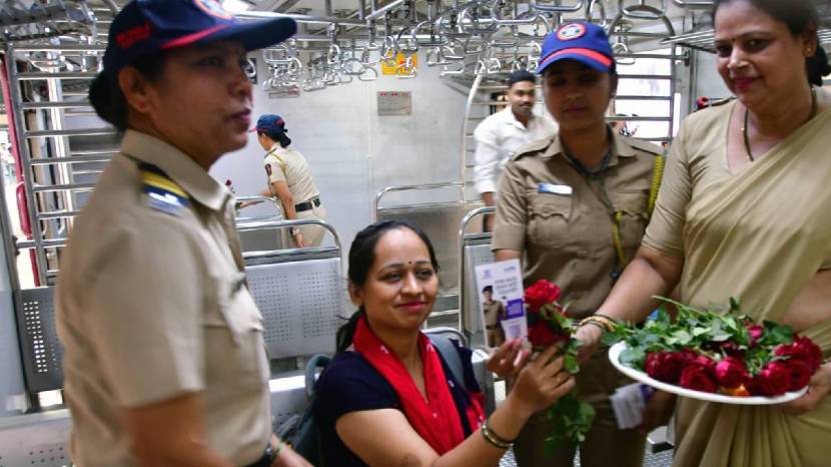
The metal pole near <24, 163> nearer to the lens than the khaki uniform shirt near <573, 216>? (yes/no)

No

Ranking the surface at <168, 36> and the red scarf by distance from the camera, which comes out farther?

The red scarf is the more distant one.

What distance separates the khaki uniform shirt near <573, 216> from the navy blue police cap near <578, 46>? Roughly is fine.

I'd say 0.4 m.

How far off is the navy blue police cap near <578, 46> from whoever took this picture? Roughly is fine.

1.8 m from the camera.

